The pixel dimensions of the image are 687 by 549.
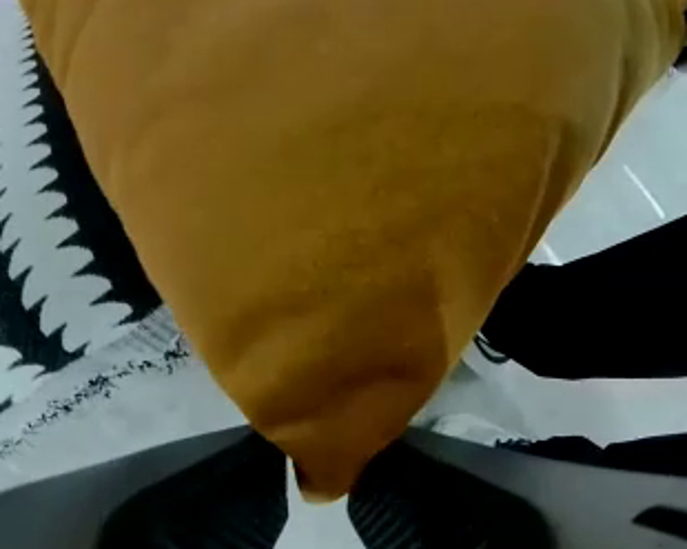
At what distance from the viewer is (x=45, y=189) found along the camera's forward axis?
133 millimetres

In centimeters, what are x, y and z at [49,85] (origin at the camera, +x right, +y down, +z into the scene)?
(-18.2, -11.8, 14.5)

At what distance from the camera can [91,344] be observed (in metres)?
0.141

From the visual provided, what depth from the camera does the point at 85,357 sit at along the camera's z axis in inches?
5.64

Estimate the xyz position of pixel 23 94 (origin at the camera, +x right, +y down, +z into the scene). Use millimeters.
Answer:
(-199, -112, 139)

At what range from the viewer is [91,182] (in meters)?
0.142

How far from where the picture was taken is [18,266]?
0.124m

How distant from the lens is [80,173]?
14.0cm

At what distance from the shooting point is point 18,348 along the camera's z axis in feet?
0.410

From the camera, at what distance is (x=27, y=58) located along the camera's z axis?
146 mm

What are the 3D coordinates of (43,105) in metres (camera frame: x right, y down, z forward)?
(-0.179, -0.101, 0.141)

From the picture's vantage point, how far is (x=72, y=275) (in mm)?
134
